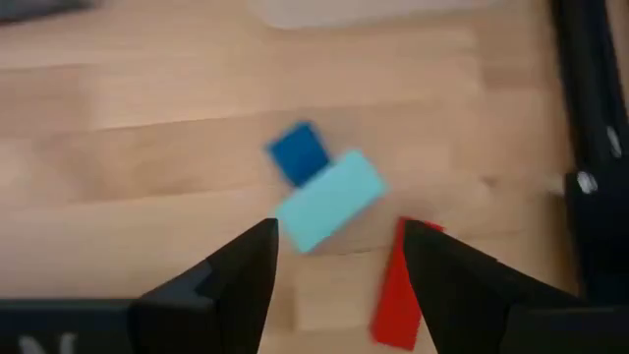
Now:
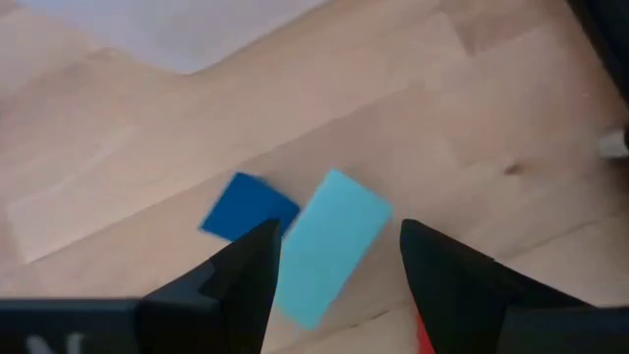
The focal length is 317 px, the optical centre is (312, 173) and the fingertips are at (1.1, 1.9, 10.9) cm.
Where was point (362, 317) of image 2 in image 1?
[349, 250]
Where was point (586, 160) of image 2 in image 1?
[534, 190]
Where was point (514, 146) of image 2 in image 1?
[489, 166]
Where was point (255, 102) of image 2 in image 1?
[319, 69]
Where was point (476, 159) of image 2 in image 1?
[460, 167]
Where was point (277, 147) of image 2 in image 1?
[326, 108]
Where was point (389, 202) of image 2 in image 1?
[386, 181]
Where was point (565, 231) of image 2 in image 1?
[506, 232]
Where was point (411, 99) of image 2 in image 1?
[430, 109]
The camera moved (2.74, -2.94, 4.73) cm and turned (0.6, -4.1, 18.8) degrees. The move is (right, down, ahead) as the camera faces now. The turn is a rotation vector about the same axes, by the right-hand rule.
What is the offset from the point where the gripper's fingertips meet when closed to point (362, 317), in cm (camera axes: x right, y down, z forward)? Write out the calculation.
In image 1: (349, 250)
Lens distortion: small
Without the rotation = (349, 250) rotated by (-0.6, 4.1, -18.8) degrees = (396, 235)
Parallax in y = 235 - 317 = -82 px
Pixels from centre = 235 - 173 = 62 px
Depth = (focal length * move down - pixels from centre * move ahead) / parallax = (317 * (-2.94) - 62 * 4.73) / (-82) = (-931.98 - 293.26) / (-82) = -1225.24 / (-82) = 14.9 cm
Right of the camera = (x - centre x) * depth / focal length = (362 - 312) * 14.9 / 317 = 2.4 cm
Down from the camera = (y - centre y) * depth / focal length = (317 - 173) * 14.9 / 317 = 6.8 cm
From the fingertips = (right, down, depth) - fingertips = (2.4, 6.8, 14.9) - (1.1, 1.9, 10.9) = (1.3, 4.9, 4.0) cm
Would the fingertips close on that exact spot? no
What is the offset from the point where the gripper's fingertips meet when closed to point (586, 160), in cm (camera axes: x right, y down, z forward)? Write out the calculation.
In image 1: (534, 190)
Lens distortion: small
Without the rotation = (534, 190) rotated by (-0.6, 4.1, -18.8) degrees = (563, 114)
Parallax in y = 114 - 160 = -46 px
Pixels from centre = 114 - 173 = -59 px
Depth = (focal length * move down - pixels from centre * move ahead) / parallax = (317 * (-2.94) - (-59) * 4.73) / (-46) = (-931.98 - (-279.07)) / (-46) = -652.91 / (-46) = 14.2 cm
Right of the camera = (x - centre x) * depth / focal length = (586 - 312) * 14.2 / 317 = 12.3 cm
Down from the camera = (y - centre y) * depth / focal length = (160 - 173) * 14.2 / 317 = -0.6 cm
From the fingertips = (right, down, depth) - fingertips = (12.3, -0.6, 14.2) - (1.1, 1.9, 10.9) = (11.2, -2.5, 3.3) cm
Would the fingertips close on that exact spot? no
